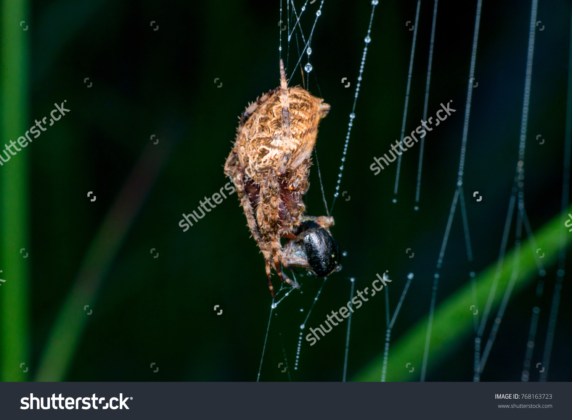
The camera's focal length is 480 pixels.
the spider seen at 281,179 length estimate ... 20 mm
